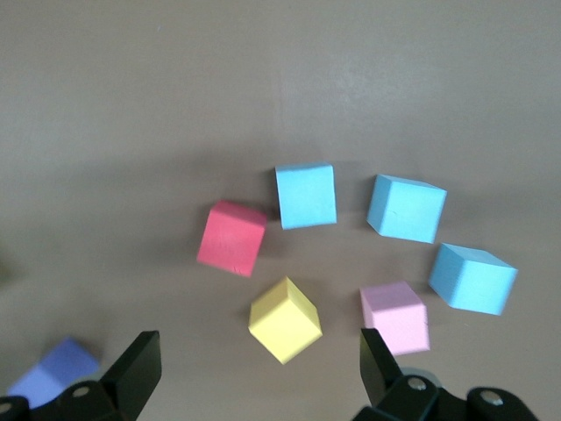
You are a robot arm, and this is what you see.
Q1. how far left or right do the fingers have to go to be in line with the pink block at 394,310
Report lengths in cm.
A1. right: 14.2

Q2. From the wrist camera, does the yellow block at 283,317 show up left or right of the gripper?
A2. right

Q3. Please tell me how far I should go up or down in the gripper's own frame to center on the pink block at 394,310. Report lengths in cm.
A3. down: 7.9

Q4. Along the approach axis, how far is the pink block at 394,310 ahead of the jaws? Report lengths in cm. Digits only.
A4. 21.5

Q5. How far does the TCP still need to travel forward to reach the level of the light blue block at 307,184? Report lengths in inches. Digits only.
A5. 7.8

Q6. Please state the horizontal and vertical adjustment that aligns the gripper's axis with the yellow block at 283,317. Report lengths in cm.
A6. right: 1.4; down: 8.7

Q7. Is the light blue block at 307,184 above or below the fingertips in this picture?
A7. above

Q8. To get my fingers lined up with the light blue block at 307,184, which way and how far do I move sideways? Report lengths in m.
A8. right: 0.038

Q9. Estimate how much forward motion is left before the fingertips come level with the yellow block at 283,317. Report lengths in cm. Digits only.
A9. 21.5

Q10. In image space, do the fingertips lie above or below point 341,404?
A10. above

